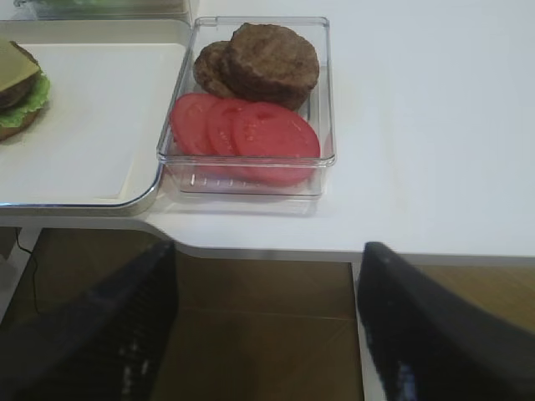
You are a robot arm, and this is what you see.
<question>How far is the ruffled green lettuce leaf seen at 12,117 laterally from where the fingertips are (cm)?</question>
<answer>left 22.9 cm</answer>
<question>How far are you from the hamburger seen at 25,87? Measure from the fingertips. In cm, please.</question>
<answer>around 35.6 cm</answer>
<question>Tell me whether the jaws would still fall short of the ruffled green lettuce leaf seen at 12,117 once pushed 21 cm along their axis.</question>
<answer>yes</answer>
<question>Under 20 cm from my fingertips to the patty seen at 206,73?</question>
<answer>no</answer>
